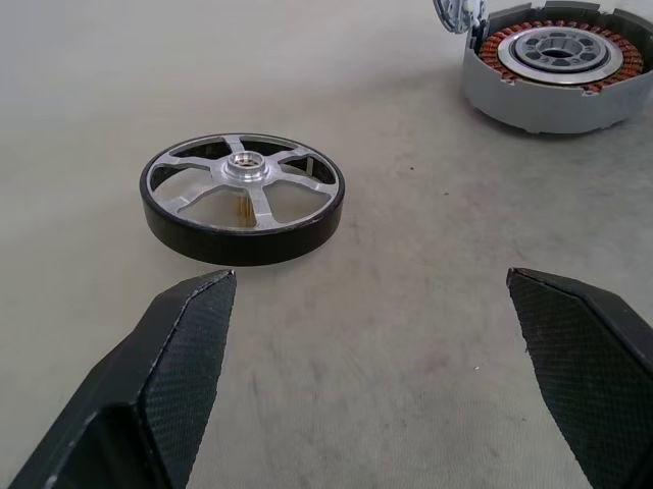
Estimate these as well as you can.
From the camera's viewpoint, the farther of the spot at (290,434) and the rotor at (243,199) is the rotor at (243,199).
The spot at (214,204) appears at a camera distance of 15.8cm.
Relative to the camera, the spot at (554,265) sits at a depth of 15.2cm.
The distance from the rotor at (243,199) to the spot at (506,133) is 14.2cm.
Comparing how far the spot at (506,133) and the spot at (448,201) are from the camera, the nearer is the spot at (448,201).
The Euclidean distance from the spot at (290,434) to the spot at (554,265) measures 11.4cm.
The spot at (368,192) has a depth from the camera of 18.6cm.
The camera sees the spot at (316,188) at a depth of 15.8cm.
